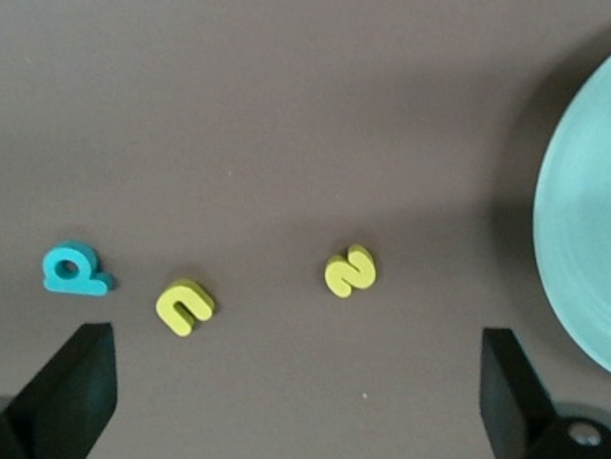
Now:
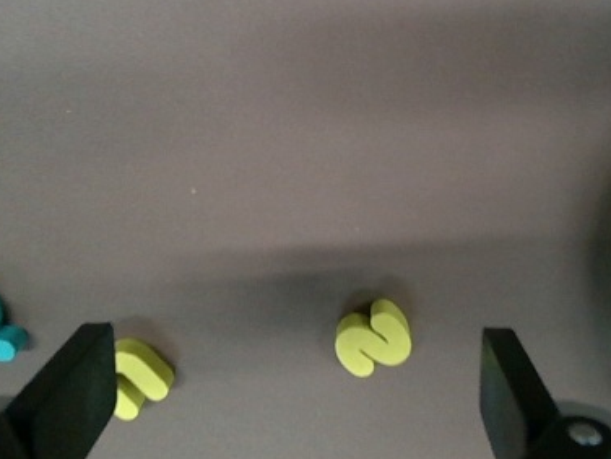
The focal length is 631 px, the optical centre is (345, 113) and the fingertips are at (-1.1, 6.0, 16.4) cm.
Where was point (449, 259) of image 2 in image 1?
[399, 214]
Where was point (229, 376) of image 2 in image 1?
[252, 301]
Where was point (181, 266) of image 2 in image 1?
[220, 227]
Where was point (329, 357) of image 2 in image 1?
[320, 283]
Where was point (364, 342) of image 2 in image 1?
[344, 272]
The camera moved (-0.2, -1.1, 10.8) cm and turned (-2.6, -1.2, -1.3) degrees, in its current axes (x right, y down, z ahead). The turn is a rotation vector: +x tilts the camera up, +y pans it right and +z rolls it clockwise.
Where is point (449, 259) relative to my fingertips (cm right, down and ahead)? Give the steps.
In image 1: (399, 214)
Lens distortion: small
With the camera's turn undone = (399, 214) rotated by (2.6, 1.2, 1.3) degrees = (410, 186)
Disparity in y = 186 - 259 = -73 px
Pixels from centre = 186 - 113 = 73 px
Depth = (focal length × move down - pixels from centre × move ahead) / disparity = (631 × (-1.1) - 73 × 10.8) / (-73) = (-694.1 - 788.4) / (-73) = -1482.5 / (-73) = 20.3 cm
Right of the camera = (x - centre x) × depth / focal length = (449 - 345) × 20.3 / 631 = 3.3 cm
Down from the camera = (y - centre y) × depth / focal length = (259 - 113) × 20.3 / 631 = 4.7 cm
From the fingertips = (right, down, depth) - fingertips = (3.3, 4.7, 20.3) - (-1.1, 6.0, 16.4) = (4.4, -1.3, 3.9) cm
Is that point where the fingertips would close? no
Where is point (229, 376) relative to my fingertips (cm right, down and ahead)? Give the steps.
In image 1: (252, 301)
Lens distortion: small
With the camera's turn undone = (252, 301) rotated by (2.6, 1.2, 1.3) degrees = (263, 268)
Disparity in y = 268 - 376 = -108 px
Pixels from centre = 268 - 113 = 155 px
Depth = (focal length × move down - pixels from centre × move ahead) / disparity = (631 × (-1.1) - 155 × 10.8) / (-108) = (-694.1 - 1674) / (-108) = -2368.1 / (-108) = 21.9 cm
Right of the camera = (x - centre x) × depth / focal length = (229 - 345) × 21.9 / 631 = -4.0 cm
Down from the camera = (y - centre y) × depth / focal length = (376 - 113) × 21.9 / 631 = 9.1 cm
From the fingertips = (right, down, depth) - fingertips = (-4.0, 9.1, 21.9) - (-1.1, 6.0, 16.4) = (-2.9, 3.1, 5.5) cm
Is that point where the fingertips would close? no
